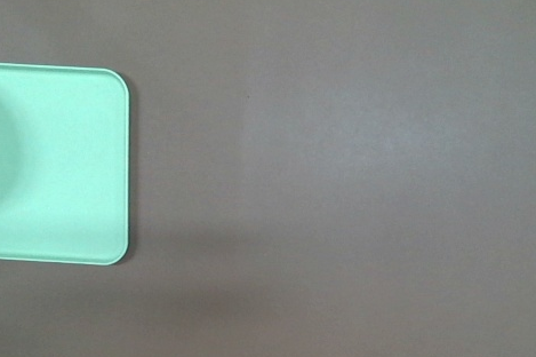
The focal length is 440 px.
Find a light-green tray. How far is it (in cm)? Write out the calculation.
Pixel: (36, 187)
Edges: (15, 259), (26, 65)
Size in the image = √((26 − 15)² + (259 − 65)²) = 194 px
True size ≈ 26.9 cm
Distance = focal length × true size / size in the image = 440 × 26.9 / 194 = 61.0 cm
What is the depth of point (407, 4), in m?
0.571
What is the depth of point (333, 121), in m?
0.596
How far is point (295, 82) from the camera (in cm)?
58.9
